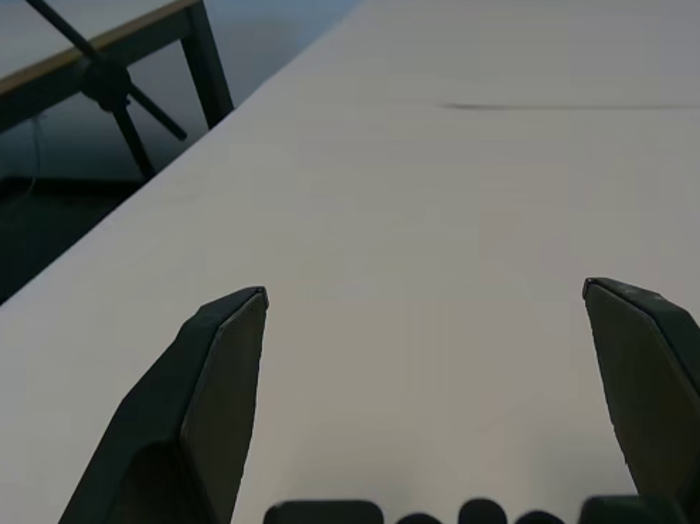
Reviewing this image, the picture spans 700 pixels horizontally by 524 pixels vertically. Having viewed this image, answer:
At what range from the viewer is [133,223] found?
1.183 ft

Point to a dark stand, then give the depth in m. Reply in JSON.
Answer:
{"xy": [92, 58], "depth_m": 0.708}

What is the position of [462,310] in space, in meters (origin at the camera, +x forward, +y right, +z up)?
(0.246, 0.050, -0.022)

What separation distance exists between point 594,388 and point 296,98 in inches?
15.34

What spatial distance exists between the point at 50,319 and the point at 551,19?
1.845ft

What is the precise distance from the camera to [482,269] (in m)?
0.267

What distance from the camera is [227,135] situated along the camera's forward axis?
462 mm

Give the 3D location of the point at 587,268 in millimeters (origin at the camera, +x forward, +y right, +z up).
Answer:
(256, 111, -3)

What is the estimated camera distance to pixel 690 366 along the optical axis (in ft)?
0.254

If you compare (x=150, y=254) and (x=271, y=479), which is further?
(x=150, y=254)

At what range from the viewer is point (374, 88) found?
50.1 cm

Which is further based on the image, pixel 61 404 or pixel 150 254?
pixel 150 254

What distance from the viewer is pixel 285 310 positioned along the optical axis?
0.266 meters

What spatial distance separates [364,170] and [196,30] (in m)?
0.934

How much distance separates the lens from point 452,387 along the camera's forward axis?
21.2cm

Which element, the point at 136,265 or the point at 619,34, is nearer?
the point at 136,265

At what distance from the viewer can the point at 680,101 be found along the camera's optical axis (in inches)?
15.15

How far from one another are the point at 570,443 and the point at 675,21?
0.509 meters
